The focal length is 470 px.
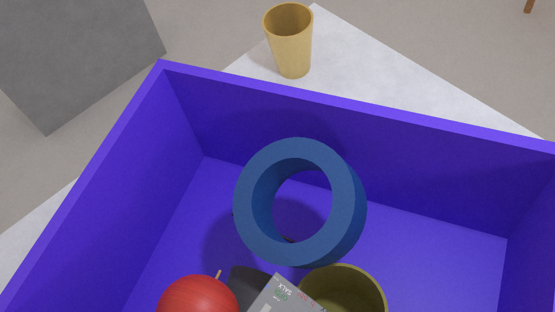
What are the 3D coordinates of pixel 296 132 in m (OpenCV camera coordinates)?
(0.020, -0.025, 0.490)

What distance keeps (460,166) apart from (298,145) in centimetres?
15.2

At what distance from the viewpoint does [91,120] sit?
1824 millimetres

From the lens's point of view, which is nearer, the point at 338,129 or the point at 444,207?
the point at 338,129

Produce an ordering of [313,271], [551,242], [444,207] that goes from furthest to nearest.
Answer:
1. [444,207]
2. [313,271]
3. [551,242]

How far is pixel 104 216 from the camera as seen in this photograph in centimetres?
45.2

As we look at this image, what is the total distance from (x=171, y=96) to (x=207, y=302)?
246 millimetres

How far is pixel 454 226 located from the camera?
0.53 meters

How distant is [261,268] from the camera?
52.9 centimetres

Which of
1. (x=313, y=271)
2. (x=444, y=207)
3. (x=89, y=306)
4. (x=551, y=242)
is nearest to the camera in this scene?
(x=551, y=242)

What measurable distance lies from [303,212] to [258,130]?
0.12 m

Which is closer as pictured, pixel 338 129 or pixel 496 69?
pixel 338 129

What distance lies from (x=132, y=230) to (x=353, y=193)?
25.2 centimetres

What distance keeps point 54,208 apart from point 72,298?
210 millimetres

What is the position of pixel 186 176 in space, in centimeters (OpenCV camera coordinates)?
(-11.4, 2.5, 59.0)

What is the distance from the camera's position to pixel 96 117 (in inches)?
72.00

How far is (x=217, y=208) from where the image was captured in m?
0.58

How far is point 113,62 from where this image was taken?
1.81m

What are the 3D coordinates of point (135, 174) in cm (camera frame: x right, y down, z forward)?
(-14.6, 1.9, 48.3)

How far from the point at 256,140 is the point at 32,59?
1.35m

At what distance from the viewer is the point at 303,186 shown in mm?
579

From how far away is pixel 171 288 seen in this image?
0.36 m

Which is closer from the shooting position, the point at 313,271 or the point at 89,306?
the point at 313,271
